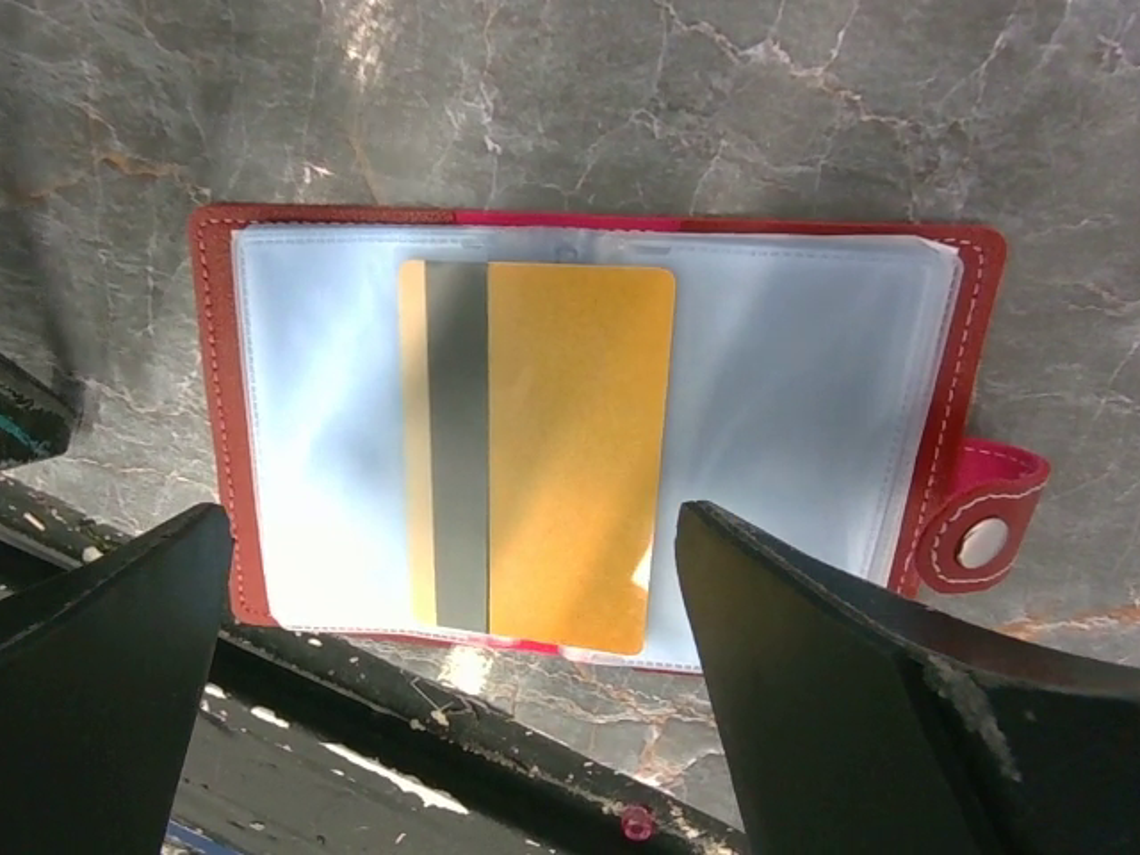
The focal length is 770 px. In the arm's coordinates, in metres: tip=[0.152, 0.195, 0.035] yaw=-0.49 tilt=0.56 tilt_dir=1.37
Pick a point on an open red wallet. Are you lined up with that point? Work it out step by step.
Open red wallet: pixel (227, 410)
Where the gripper would land: (473, 471)
Gap right in the image ≈ -0.058 m
Gap up in the image ≈ 0.011 m
Image right, in the arm's axes = (cos(yaw), sin(yaw)) = (cos(-0.49), sin(-0.49)) = (0.882, -0.471)
Image up, in the arm's axes = (-sin(yaw), cos(yaw)) = (0.471, 0.882)
Move = gap right × image right + gap up × image up = -0.058 × (0.882, -0.471) + 0.011 × (0.471, 0.882) = (-0.046, 0.037) m
Goal = tip + move = (0.152, 0.195) + (-0.046, 0.037) = (0.106, 0.232) m
Distance to move = √((-0.046)² + 0.037²) = 0.059 m
Lined up (within 0.02 m)? 0.059 ≥ 0.02, so no
